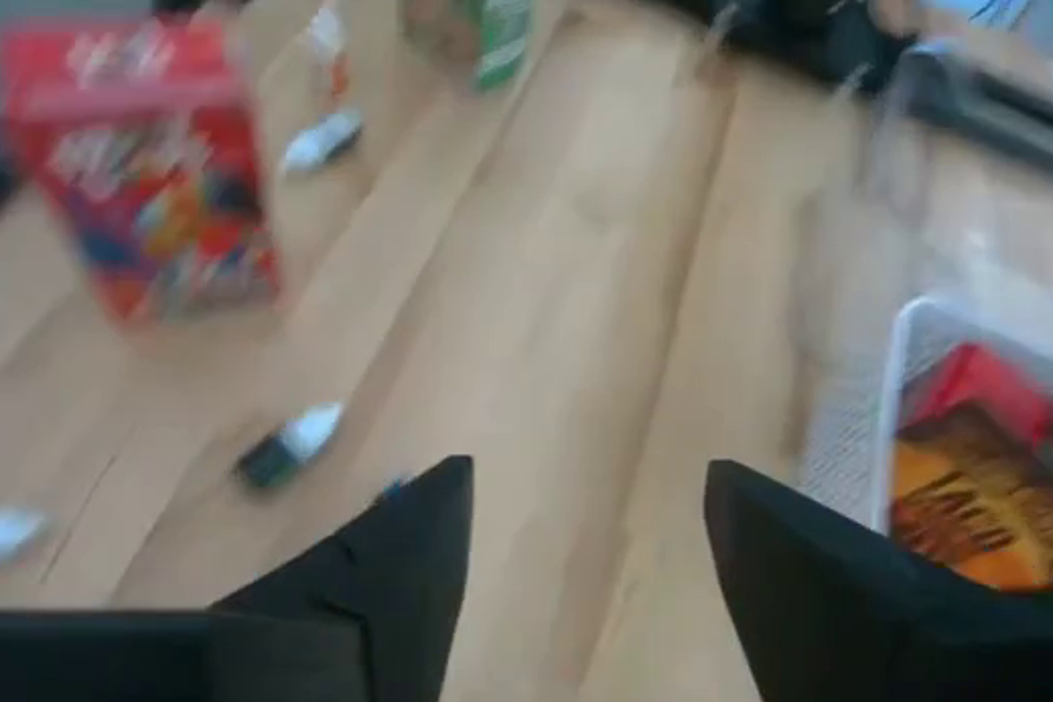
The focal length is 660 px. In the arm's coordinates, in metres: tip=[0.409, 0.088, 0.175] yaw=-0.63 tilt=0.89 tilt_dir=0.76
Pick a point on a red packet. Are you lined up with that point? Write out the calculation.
Red packet: at (147, 165)
Going straight down, the gripper lands at: (469, 631)
Offset right in the image ≈ -0.133 m
Offset up in the image ≈ 0.138 m
Image right, in the arm's axes = (cos(yaw), sin(yaw)) = (cos(-0.63), sin(-0.63)) = (0.808, -0.589)
Image up, in the arm's axes = (-sin(yaw), cos(yaw)) = (0.589, 0.808)
Move = offset right · image right + offset up · image up = -0.133 · (0.808, -0.589) + 0.138 · (0.589, 0.808) = (-0.026, 0.190) m
Goal = tip + move = (0.409, 0.088) + (-0.026, 0.190) = (0.383, 0.278) m
Distance to move = √((-0.026)² + 0.190²) = 0.192 m
Lined up (within 0.02 m)? 0.192 ≥ 0.02, so no
